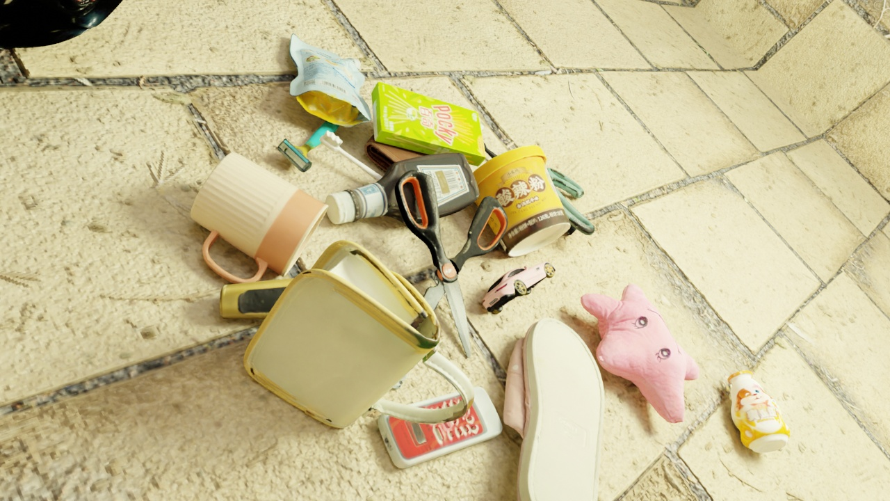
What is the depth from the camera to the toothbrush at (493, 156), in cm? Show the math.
Edges: (484, 144), (572, 232)
True span parallel to the image plane ≈ 19.1 cm
Span in pixels = √((572 - 484)² + (232 - 144)²) = 124 px
Focal length ≈ 640 px
Depth = focal length · true span / span in pixels = 640 · 19.1 / 124 = 98.6 cm
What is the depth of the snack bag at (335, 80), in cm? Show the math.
Edges: (291, 35), (370, 120)
True span parallel to the image plane ≈ 15.5 cm
Span in pixels = √((370 - 291)² + (120 - 35)²) = 116 px
Depth = focal length · true span / span in pixels = 640 · 15.5 / 116 = 85.5 cm
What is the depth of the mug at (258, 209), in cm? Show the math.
Edges: (197, 194), (299, 256)
True span parallel to the image plane ≈ 11.7 cm
Span in pixels = √((299 - 197)² + (256 - 194)²) = 119 px
Depth = focal length · true span / span in pixels = 640 · 11.7 / 119 = 62.9 cm
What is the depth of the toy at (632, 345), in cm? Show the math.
Edges: (586, 294), (682, 421)
True span parallel to the image plane ≈ 20.6 cm
Span in pixels = √((682 - 586)² + (421 - 294)²) = 159 px
Depth = focal length · true span / span in pixels = 640 · 20.6 / 159 = 82.9 cm
